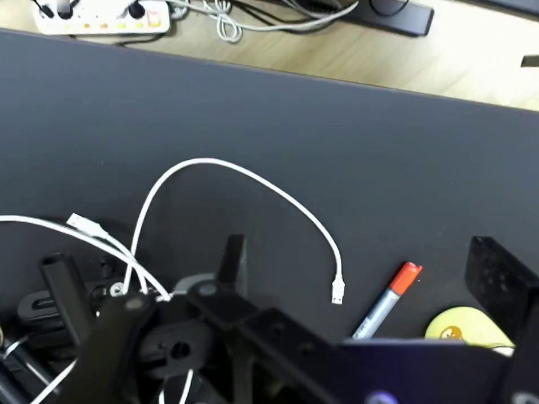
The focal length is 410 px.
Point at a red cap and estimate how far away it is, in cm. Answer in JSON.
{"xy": [408, 272], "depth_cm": 48.1}
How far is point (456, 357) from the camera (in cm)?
9.1
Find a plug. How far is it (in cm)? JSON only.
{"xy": [338, 286], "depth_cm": 48.4}
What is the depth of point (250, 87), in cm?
41.0
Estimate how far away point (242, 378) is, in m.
0.10
